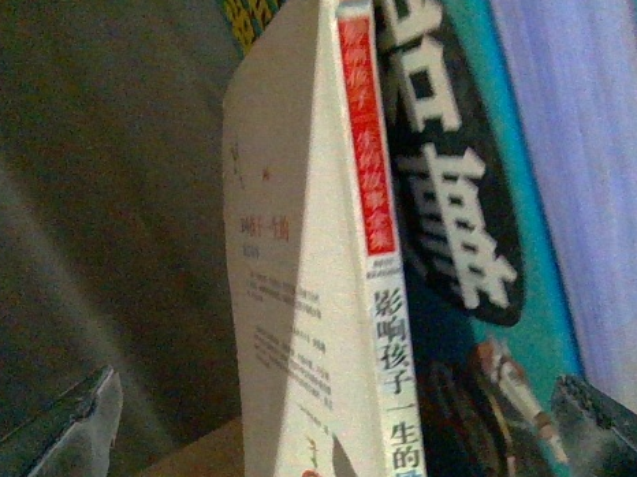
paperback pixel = <317, 350>
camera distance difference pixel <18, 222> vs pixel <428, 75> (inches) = 12.1
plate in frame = No
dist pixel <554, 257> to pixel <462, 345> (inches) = 2.2
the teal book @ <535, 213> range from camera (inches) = 3.9
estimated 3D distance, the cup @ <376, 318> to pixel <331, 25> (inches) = Cup not found
